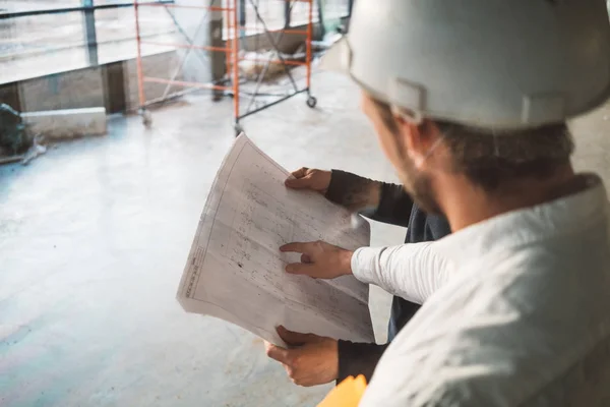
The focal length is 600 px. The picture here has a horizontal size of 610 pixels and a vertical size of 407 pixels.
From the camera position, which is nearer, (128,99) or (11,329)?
(11,329)

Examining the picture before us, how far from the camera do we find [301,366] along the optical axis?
2.81 feet

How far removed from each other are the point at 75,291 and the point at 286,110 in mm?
3067

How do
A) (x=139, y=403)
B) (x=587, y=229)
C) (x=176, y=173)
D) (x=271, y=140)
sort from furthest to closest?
(x=271, y=140) > (x=176, y=173) > (x=139, y=403) > (x=587, y=229)

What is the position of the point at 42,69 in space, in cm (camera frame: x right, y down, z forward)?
(-182, -93, 420)

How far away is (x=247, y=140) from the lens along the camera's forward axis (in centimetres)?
101

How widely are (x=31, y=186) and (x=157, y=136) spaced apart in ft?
3.63

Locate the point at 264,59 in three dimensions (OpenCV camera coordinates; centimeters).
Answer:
(-40, -144, 606)

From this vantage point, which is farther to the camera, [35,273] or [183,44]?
[183,44]

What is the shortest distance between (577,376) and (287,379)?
56.4 inches

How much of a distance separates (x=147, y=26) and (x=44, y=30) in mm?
1317

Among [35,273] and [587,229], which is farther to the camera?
[35,273]

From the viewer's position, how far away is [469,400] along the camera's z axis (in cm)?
45

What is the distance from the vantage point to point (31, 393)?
5.71 ft

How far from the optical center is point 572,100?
1.69 ft

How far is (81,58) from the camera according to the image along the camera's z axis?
4562 millimetres

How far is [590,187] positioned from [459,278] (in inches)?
5.7

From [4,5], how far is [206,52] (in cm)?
198

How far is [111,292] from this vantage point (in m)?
2.24

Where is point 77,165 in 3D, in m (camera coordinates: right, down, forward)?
(-1.32, -0.22, 3.53)

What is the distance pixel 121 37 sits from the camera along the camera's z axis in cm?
512

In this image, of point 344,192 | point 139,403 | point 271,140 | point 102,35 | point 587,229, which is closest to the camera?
point 587,229

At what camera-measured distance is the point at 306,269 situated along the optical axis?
0.96m
